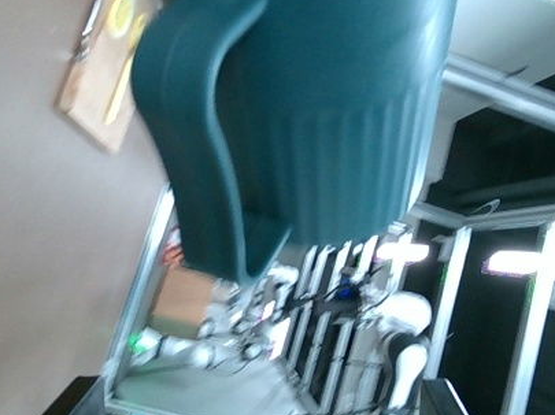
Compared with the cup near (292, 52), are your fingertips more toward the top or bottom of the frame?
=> Bottom.
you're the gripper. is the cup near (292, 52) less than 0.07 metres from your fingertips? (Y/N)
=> N.
